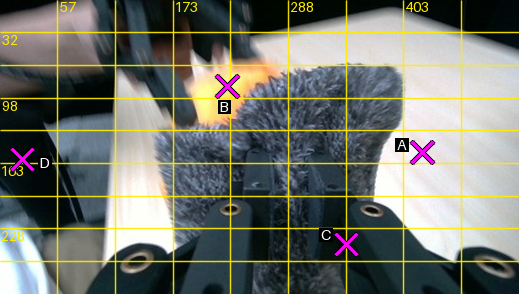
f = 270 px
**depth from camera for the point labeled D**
383 millimetres

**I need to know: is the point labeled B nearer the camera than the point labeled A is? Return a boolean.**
True

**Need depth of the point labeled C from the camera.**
73 millimetres

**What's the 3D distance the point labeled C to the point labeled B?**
108 millimetres

